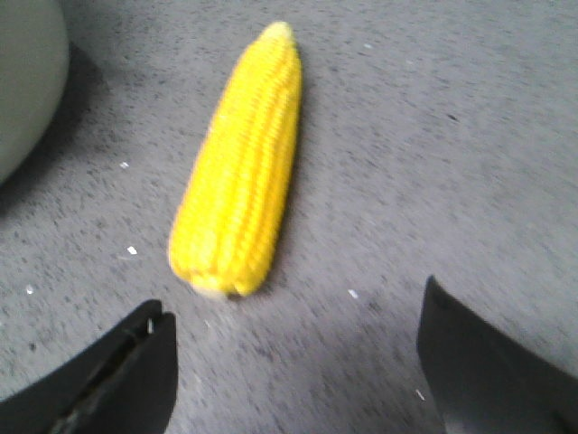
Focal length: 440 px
<question>How far is the spot at column 392, row 255 from me, looking through this camera?
[1] 43.9 cm [2] 77.7 cm [3] 24.8 cm</question>
<answer>[3]</answer>
<question>What's the 3D distance the spot at column 89, row 396 to the spot at column 19, row 357?
[1] 30.4 cm [2] 19.7 cm [3] 12.7 cm</question>
<answer>[2]</answer>
<question>What distance is the spot at column 89, row 396 from the camera at?
[1] 13.6 cm [2] 7.4 cm</question>
<answer>[2]</answer>
<question>Which is the closer of the two, the spot at column 193, row 201 or the spot at column 299, row 235?
[1] the spot at column 193, row 201 [2] the spot at column 299, row 235</question>
<answer>[1]</answer>
<question>What's the range from the camera to the spot at column 390, row 251?
[1] 50.7 cm [2] 12.2 cm [3] 103.4 cm [4] 24.9 cm</question>
<answer>[4]</answer>
